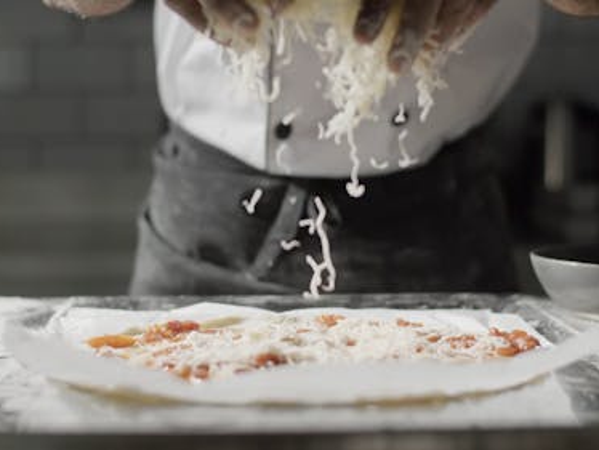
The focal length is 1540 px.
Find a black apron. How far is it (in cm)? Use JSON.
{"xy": [359, 231], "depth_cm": 145.7}
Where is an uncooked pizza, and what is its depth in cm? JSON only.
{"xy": [298, 343], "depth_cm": 112.7}
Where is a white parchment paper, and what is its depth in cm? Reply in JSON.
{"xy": [284, 380], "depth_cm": 100.0}
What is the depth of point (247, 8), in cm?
112.6
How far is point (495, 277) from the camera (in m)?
1.517
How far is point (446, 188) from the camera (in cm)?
149.0
